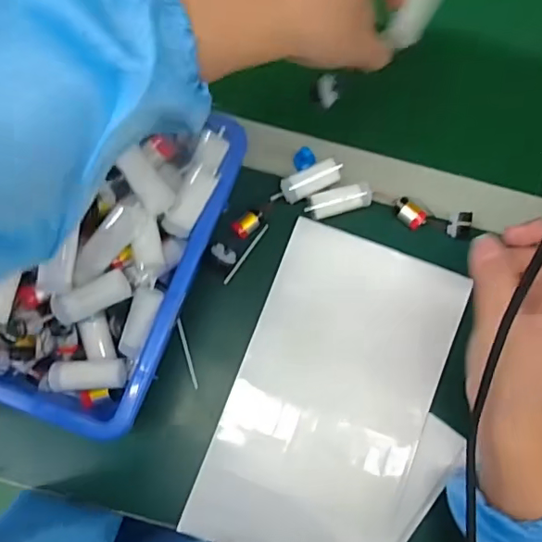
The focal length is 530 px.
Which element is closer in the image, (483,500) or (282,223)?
(483,500)

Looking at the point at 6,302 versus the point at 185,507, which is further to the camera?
the point at 185,507

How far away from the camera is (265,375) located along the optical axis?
1.343 feet

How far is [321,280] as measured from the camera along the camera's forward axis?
0.418 meters

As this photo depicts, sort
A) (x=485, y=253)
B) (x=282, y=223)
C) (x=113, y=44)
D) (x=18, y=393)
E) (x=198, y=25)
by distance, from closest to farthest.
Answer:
(x=113, y=44) → (x=198, y=25) → (x=485, y=253) → (x=18, y=393) → (x=282, y=223)

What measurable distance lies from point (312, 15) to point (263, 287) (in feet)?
0.651

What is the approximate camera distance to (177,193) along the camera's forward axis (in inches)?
14.80

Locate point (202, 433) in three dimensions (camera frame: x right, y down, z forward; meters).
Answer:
(-0.053, 0.127, 0.404)

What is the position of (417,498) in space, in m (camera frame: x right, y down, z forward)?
(0.113, 0.176, 0.382)

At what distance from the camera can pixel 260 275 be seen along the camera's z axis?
16.81 inches

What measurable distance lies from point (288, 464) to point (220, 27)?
0.966ft

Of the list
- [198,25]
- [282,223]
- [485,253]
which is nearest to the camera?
[198,25]

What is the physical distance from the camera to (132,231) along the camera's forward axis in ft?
1.164

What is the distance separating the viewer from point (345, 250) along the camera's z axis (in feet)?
1.382

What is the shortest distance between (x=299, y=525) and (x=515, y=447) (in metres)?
0.171

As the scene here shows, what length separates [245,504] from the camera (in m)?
0.386

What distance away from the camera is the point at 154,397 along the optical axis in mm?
417

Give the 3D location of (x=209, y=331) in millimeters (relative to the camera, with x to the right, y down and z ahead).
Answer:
(-48, 50, 424)

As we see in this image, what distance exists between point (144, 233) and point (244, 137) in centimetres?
10.3

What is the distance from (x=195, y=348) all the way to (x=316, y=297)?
105 mm

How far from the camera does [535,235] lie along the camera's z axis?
0.330 m

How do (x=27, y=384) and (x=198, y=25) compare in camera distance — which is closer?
(x=198, y=25)

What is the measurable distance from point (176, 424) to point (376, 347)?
16.9 centimetres
